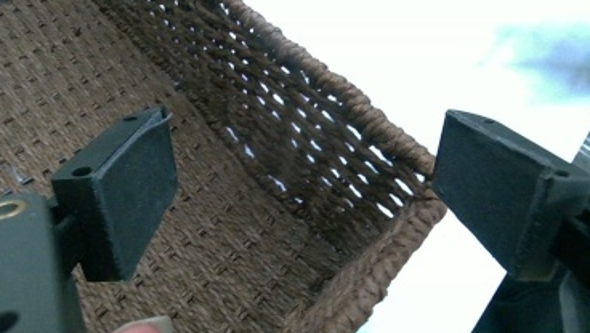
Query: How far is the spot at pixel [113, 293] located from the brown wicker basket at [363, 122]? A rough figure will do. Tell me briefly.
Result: Best guess: 17 centimetres.
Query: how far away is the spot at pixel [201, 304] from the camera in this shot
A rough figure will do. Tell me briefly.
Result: Somewhere near 20 centimetres.
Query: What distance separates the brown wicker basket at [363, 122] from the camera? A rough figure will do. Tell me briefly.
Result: 14 centimetres from the camera.
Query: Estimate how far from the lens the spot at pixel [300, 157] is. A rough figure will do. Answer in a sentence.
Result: I'd say 19 centimetres.
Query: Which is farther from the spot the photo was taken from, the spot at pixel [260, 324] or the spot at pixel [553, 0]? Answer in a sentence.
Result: The spot at pixel [553, 0] is the farther one.
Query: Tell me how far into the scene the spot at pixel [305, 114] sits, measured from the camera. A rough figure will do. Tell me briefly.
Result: 17 centimetres, roughly.
